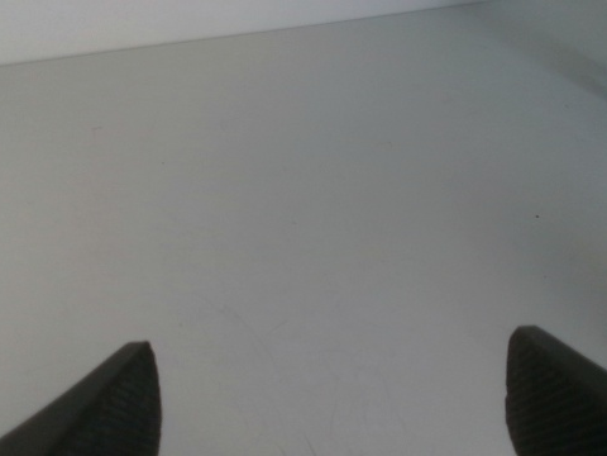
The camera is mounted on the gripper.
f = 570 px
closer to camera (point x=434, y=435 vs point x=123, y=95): point x=434, y=435
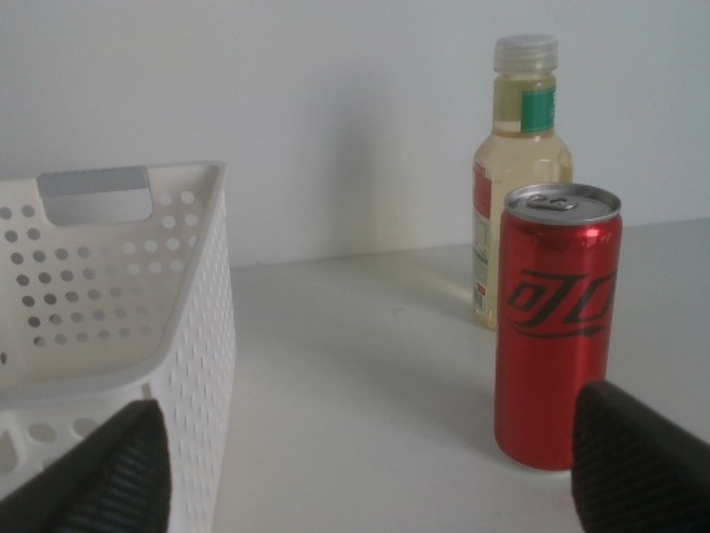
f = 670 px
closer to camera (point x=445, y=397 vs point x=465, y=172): point x=445, y=397
